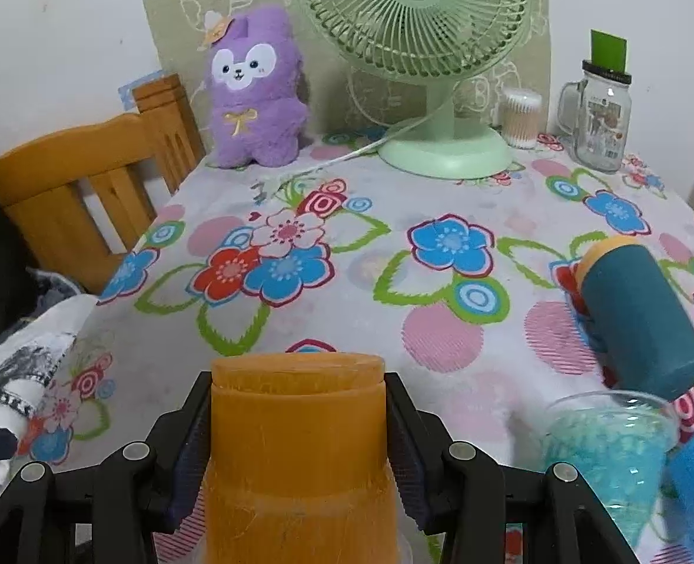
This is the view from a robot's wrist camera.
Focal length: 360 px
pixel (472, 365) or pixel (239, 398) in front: pixel (239, 398)
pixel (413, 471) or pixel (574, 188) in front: pixel (413, 471)
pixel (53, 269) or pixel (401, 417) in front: pixel (401, 417)
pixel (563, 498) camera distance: 6 cm
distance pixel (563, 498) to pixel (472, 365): 15 cm
